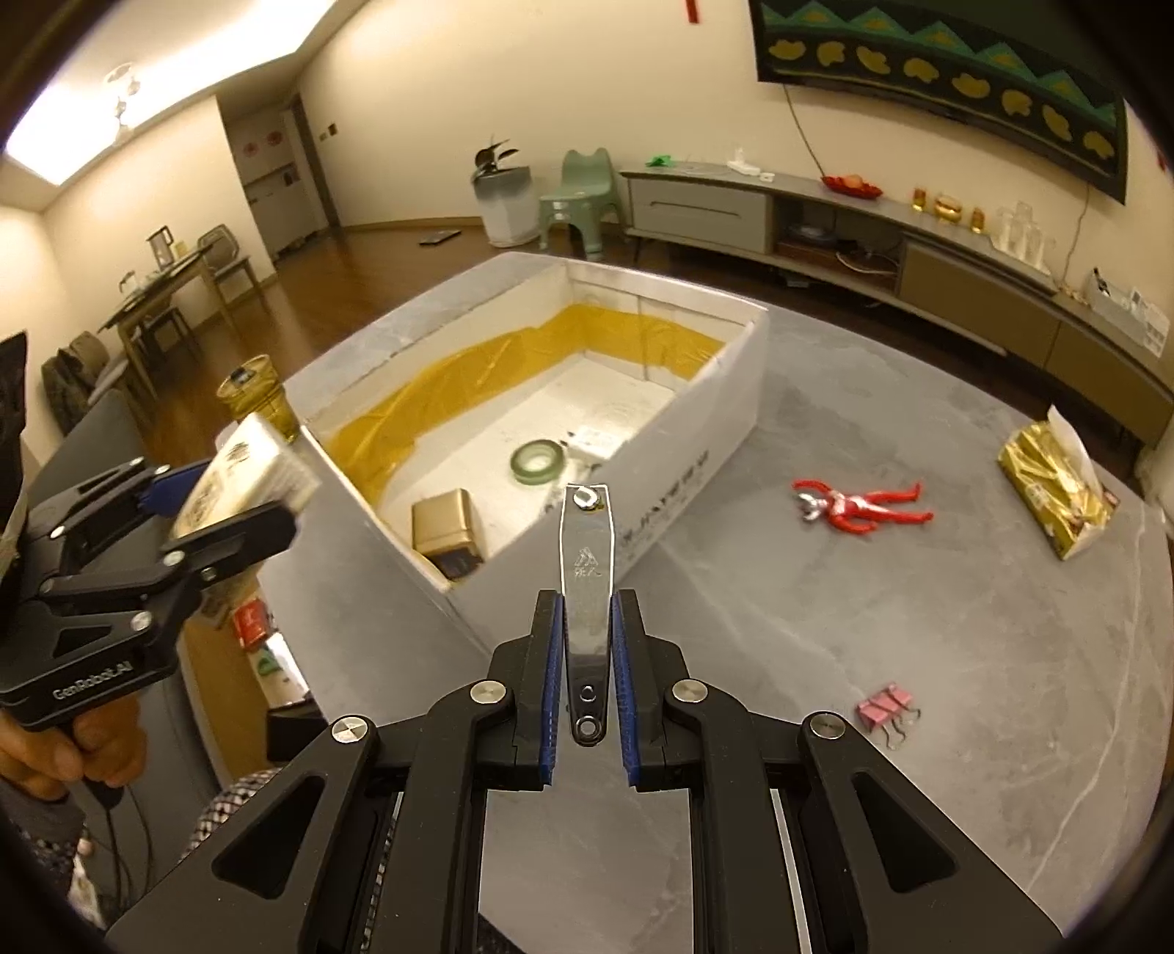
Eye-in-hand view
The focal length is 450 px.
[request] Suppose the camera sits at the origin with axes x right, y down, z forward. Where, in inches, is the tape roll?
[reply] (-1.5, -0.9, 15.9)
